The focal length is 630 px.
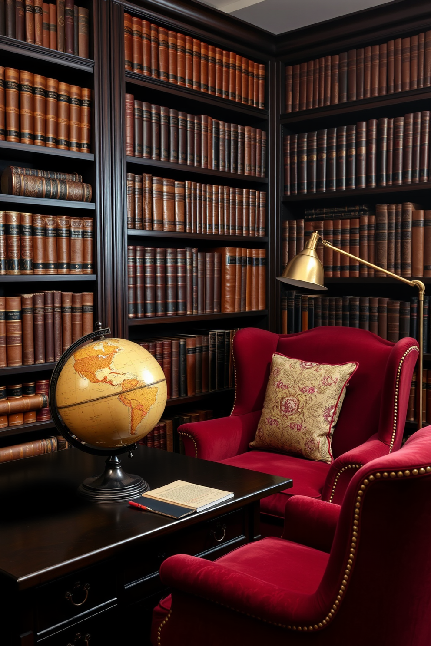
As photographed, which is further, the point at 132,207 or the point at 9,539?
the point at 132,207

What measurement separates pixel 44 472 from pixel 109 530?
55cm

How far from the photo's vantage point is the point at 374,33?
11.5ft

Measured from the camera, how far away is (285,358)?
10.6 ft

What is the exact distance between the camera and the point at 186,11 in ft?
11.0

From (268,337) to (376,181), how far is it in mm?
1096

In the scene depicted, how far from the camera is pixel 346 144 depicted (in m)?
3.66

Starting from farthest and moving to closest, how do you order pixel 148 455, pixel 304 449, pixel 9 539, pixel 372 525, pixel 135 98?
pixel 135 98 → pixel 304 449 → pixel 148 455 → pixel 9 539 → pixel 372 525

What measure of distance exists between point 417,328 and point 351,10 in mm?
1954

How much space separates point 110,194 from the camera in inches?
123

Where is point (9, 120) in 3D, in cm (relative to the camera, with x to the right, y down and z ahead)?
(-91, -89, 278)

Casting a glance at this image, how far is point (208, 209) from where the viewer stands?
3.62 metres

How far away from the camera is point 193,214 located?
354 centimetres

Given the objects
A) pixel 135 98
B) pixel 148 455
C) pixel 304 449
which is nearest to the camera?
pixel 148 455

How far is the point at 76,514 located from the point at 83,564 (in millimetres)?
270

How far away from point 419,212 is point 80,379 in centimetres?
233

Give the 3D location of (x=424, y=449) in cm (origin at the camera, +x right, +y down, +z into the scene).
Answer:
(42, 26, 127)

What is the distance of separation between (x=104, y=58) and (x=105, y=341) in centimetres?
181

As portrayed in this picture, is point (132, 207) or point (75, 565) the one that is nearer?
point (75, 565)

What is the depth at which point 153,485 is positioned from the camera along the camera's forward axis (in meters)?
1.98

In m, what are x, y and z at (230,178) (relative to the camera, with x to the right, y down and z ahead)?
(0.10, -0.90, 3.90)

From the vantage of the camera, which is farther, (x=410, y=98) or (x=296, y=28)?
(x=296, y=28)

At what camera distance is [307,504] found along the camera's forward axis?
2.04 metres
